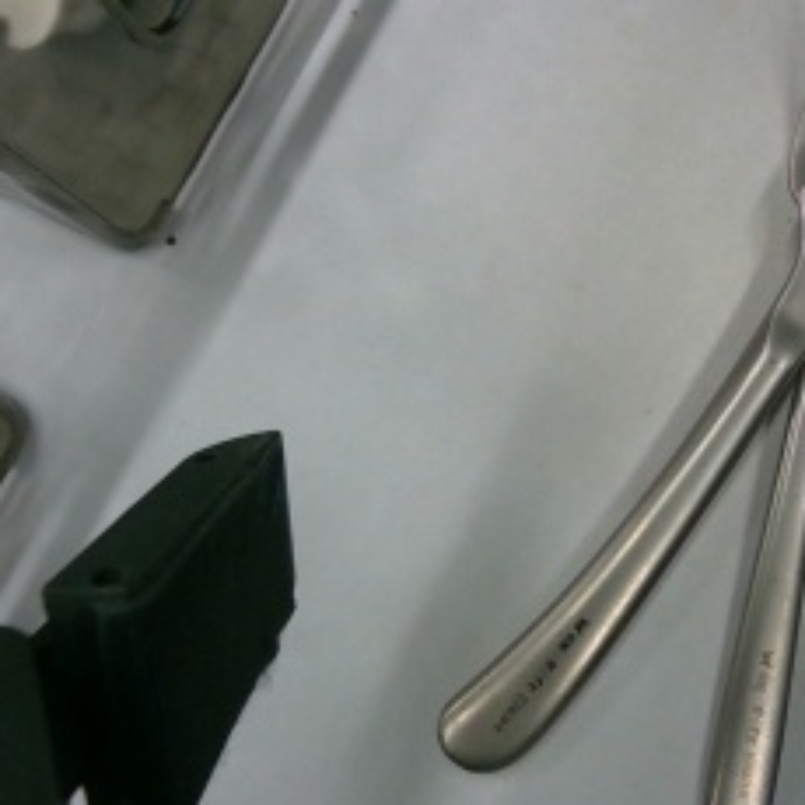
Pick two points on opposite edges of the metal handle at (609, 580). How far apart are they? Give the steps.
True size ~ 11.3 cm
Edge pixels: (461, 760), (804, 345)
Size in the image = sqrt((804 - 461)**2 + (760 - 345)**2) = 538 px
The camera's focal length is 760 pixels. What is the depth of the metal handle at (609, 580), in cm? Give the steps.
Depth = focal length * true size / size in the image = 760 * 11.3 / 538 = 16.0 cm
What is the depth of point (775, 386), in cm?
16.4
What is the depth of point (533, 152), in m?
0.177
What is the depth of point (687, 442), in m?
0.165
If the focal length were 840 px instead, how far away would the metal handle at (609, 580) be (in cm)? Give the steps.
Depth = focal length * true size / size in the image = 840 * 11.3 / 538 = 17.6 cm
